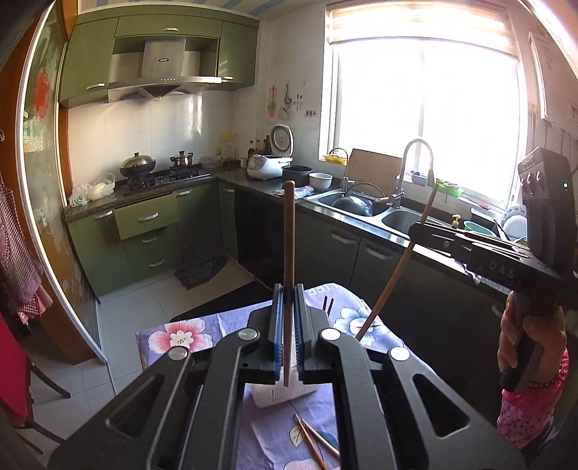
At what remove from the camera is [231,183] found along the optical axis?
154.0 centimetres

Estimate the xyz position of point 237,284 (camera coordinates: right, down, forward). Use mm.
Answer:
(-398, 383, 1726)

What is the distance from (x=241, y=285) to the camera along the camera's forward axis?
1726mm

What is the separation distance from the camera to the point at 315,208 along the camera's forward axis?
3.523ft

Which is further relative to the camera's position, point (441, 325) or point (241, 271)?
point (241, 271)

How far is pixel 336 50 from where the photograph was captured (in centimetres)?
125.3

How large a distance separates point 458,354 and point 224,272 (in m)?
1.787

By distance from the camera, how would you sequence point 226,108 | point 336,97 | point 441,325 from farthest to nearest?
point 226,108
point 336,97
point 441,325

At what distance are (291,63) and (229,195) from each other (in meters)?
1.253

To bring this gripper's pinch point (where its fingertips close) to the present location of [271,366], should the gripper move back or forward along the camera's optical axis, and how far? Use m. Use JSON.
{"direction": "back", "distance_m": 0.063}

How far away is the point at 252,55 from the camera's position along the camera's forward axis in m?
1.557

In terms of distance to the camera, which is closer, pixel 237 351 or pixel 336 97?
pixel 237 351

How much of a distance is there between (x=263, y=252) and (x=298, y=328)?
1437 millimetres

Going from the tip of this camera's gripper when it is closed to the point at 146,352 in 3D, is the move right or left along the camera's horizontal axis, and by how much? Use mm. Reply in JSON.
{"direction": "left", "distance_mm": 338}

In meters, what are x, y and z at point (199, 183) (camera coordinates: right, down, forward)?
(-0.684, -0.417, 1.600)

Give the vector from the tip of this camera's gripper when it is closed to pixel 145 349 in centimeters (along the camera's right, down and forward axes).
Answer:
(-34.7, 23.9, 28.0)

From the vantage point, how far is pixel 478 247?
101 mm

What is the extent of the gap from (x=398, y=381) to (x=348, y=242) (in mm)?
924

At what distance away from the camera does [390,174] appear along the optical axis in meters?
1.216

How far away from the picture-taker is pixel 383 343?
470mm

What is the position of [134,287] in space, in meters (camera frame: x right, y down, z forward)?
(-1.282, 0.429, 1.513)

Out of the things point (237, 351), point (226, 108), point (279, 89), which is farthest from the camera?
point (226, 108)

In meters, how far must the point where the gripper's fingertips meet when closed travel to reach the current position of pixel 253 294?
1.571

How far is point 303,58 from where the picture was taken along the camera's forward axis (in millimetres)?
1360

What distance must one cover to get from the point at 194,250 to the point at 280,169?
992 mm

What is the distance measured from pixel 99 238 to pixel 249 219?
3.701 ft

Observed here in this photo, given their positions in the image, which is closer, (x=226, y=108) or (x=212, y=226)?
(x=212, y=226)
